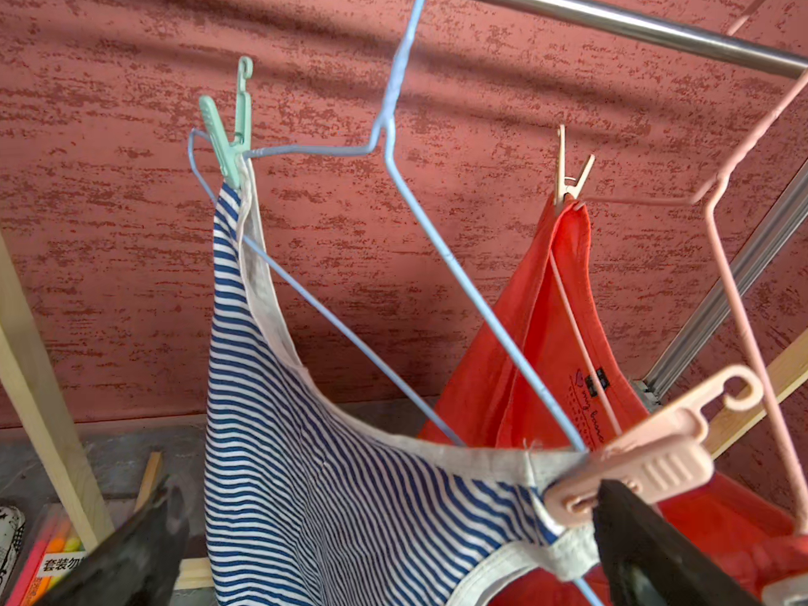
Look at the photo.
(1) In a left-right flipped copy of this picture, which side would the green clothespin at column 229, row 152 be on relative to the white clothespin at column 565, row 190, left or right?
Solution: Right.
(2) Loading items starting from the right side of the image, is the green clothespin at column 229, row 152 loaded after or before the pink clothespin at column 656, row 457?
Solution: After.
(3) Suppose the lens faces south horizontally: is the white clothespin at column 565, row 190 more to the east or west of the image centre?
Solution: West.
(4) Assuming the green clothespin at column 229, row 152 and the pink clothespin at column 656, row 457 were identical in real size, which would cover fewer pixels, the pink clothespin at column 656, row 457 or the green clothespin at column 229, row 152?
Solution: The green clothespin.
(5) Moving straight at a fixed speed, which of the green clothespin at column 229, row 152 or the pink clothespin at column 656, row 457 would take the camera more seconds to touch?
Solution: The green clothespin.
(6) Which side of centre would the pink clothespin at column 656, row 457 appear on in a copy of this photo wrongly mirrored left-to-right once, left or right?
Solution: Left.
